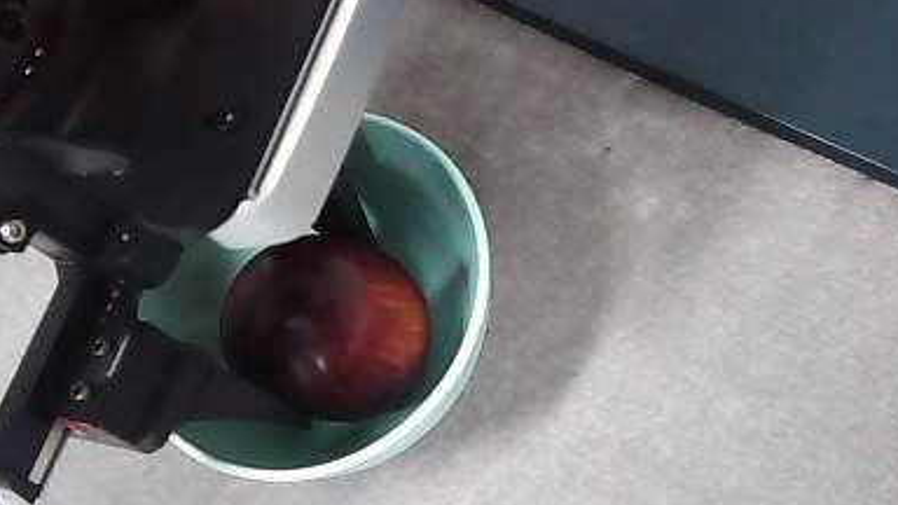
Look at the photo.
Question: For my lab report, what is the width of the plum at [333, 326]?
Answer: 6.6 centimetres

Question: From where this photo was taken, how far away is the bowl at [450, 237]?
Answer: 33.4 centimetres

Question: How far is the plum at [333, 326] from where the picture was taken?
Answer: 31.1 centimetres

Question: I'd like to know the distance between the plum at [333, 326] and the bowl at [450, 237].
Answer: 5.2 centimetres

